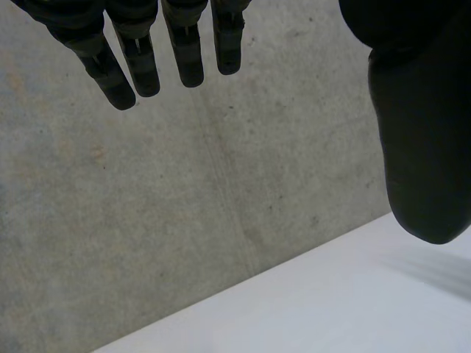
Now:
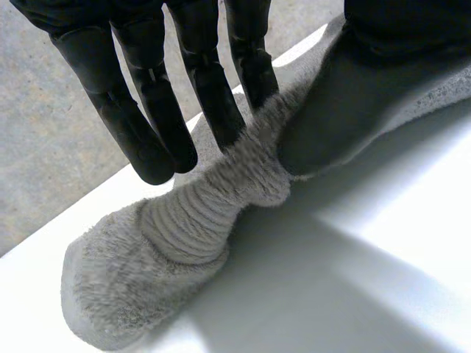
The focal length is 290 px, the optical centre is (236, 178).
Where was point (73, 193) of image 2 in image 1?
[111, 334]
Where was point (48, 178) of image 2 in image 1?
[96, 316]
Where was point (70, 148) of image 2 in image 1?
[124, 294]
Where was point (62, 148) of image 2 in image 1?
[118, 293]
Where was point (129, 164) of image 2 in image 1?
[166, 317]
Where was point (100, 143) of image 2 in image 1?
[149, 294]
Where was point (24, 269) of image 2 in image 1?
out of view
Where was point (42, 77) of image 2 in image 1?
[125, 236]
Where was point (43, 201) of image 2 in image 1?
[85, 335]
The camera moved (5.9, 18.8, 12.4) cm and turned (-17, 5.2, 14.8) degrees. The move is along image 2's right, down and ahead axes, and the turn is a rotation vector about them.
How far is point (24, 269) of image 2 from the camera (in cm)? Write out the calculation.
In image 1: out of view, so can't triangulate
Depth by eye ≈ 46.4 cm
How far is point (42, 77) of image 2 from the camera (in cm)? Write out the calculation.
In image 1: (125, 236)
Lens distortion: small
Corrected for the turn = (125, 236) rotated by (17, -5.2, -14.8) degrees = (105, 181)
Disparity in y = 181 − 77 = 104 px
Pixels from centre = 181 − 178 = 3 px
Depth = (focal length × move down − pixels from centre × move ahead) / disparity = (290 × 18.8 − 3 × 12.4) / 104 = (5452 − 37.2) / 104 = 5414.8 / 104 = 52.1 cm
